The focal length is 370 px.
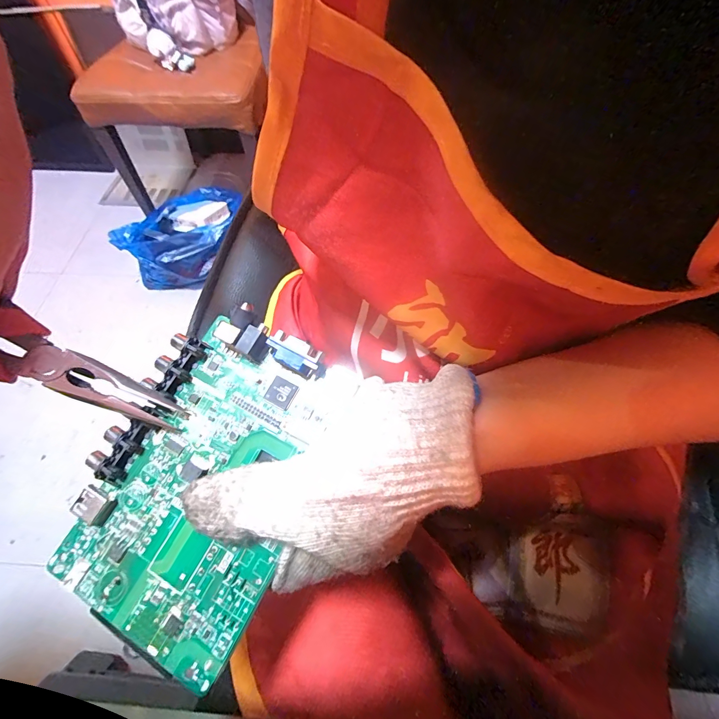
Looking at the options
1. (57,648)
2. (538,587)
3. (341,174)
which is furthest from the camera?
(57,648)

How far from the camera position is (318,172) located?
0.15 metres

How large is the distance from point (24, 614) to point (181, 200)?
102.6 centimetres

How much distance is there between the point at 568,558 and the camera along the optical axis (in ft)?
0.82

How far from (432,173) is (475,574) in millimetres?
254

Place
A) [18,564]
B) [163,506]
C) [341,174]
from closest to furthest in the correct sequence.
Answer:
1. [341,174]
2. [163,506]
3. [18,564]

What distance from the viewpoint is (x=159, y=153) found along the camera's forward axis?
4.444 feet

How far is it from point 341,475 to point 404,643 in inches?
5.25

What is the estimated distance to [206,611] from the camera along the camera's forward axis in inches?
6.41

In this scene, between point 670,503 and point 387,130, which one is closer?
point 387,130

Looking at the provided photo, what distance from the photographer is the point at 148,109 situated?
0.88 m

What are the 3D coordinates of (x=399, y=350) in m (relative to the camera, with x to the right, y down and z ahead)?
(0.025, -0.006, 0.236)

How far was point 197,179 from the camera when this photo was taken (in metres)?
1.37

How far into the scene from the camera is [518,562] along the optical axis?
0.832 feet

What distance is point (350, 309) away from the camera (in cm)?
25.0

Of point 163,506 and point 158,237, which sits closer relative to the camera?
point 163,506

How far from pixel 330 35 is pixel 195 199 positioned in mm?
1163

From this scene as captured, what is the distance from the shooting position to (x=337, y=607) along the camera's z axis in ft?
0.71

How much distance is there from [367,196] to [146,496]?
6.86 inches

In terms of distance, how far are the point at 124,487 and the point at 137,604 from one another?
2.08 inches

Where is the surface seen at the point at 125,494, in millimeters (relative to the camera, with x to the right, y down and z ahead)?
(-115, 66, 183)

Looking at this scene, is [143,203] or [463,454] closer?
[463,454]

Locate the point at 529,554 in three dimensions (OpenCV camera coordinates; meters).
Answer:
(0.116, 0.133, 0.254)
